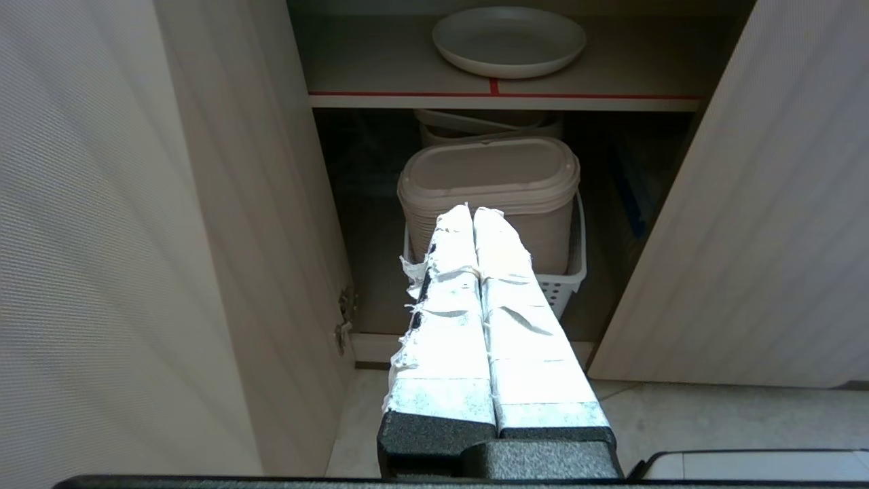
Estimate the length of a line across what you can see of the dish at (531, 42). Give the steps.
Physical size: about 19.9 cm
Endpoints: (433, 42), (586, 42)
Size in pixels = 586 - 433 = 153 px
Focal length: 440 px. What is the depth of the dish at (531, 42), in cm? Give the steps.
Distance from the camera = focal length * physical size / size in pixels = 440 * 19.9 / 153 = 57.2 cm
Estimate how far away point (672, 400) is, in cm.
76.2
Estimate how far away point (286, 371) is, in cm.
48.9
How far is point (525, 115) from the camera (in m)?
0.693
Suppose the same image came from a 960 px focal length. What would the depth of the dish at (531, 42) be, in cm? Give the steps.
Distance from the camera = focal length * physical size / size in pixels = 960 * 19.9 / 153 = 124.9 cm
